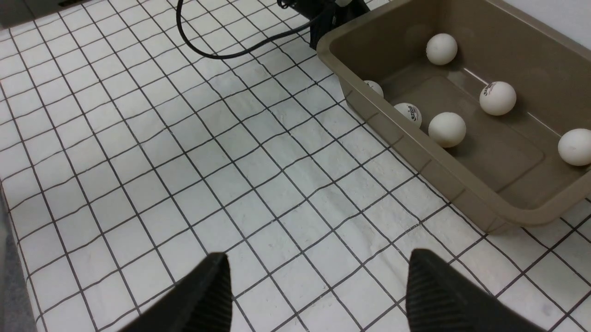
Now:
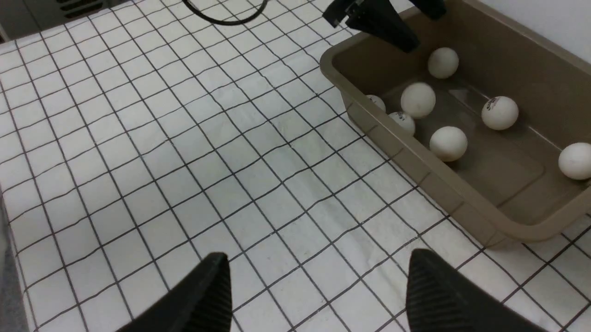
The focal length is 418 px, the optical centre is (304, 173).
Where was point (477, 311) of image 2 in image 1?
on the gripper
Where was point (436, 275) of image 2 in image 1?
on the gripper
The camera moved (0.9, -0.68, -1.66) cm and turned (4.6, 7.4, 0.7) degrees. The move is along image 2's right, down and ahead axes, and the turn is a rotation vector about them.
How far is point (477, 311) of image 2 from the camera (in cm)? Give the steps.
Same point in image 1: it moves with the camera, so can't triangulate
Depth by eye: about 8.2 cm
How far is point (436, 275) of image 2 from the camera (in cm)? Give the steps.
Same point in image 1: it moves with the camera, so can't triangulate
Depth by eye: about 9.8 cm
